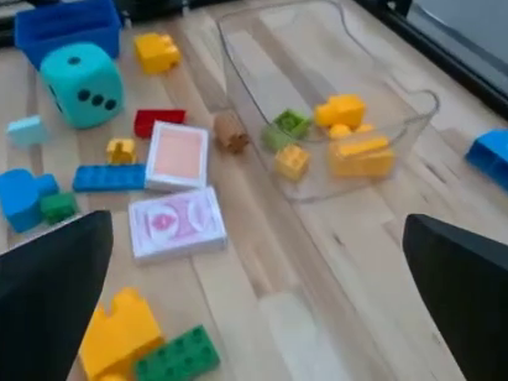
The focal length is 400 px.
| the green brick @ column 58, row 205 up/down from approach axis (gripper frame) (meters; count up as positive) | -0.134 |
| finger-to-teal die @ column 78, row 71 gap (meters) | 0.442 |
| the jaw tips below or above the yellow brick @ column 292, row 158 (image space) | below |
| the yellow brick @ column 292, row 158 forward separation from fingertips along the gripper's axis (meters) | 0.287 |
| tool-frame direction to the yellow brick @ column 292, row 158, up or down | down |
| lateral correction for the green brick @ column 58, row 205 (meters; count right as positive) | -0.180 |
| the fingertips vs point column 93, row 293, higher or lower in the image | higher |
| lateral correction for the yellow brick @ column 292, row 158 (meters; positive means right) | 0.059 |
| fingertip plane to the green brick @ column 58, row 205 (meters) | 0.273 |
